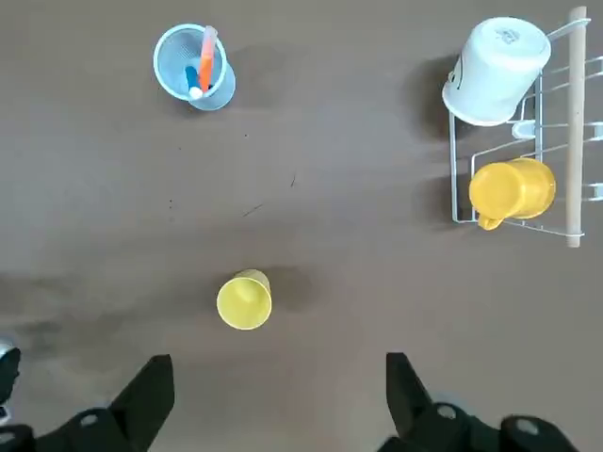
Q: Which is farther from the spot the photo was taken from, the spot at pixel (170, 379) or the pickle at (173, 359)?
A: Not in view.
Q: What's the range from the camera to the spot at pixel (97, 139) (cm)? Leave out the unit.
A: 55.2
Q: Please report the distance between the lens and the spot at pixel (415, 181). (Unit: cm) Leave out the unit.
A: 56.0
Q: What's the distance between the yellow cup at (243, 299) and the spot at pixel (535, 145) (cm)? Leave out the unit.
A: 50.4
